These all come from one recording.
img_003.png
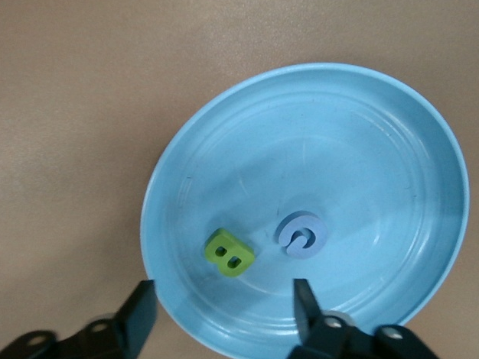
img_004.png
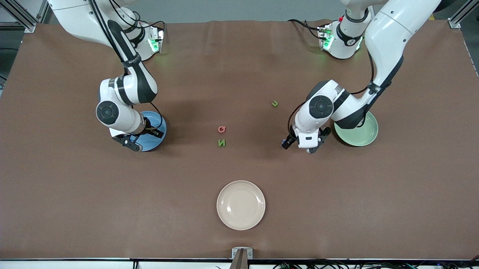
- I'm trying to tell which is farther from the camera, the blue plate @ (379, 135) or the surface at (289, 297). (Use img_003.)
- The surface at (289, 297)
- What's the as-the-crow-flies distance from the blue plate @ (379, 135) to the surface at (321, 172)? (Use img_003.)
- 41 millimetres
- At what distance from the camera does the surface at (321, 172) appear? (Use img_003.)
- 186 millimetres
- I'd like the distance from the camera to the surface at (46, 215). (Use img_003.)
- 187 millimetres
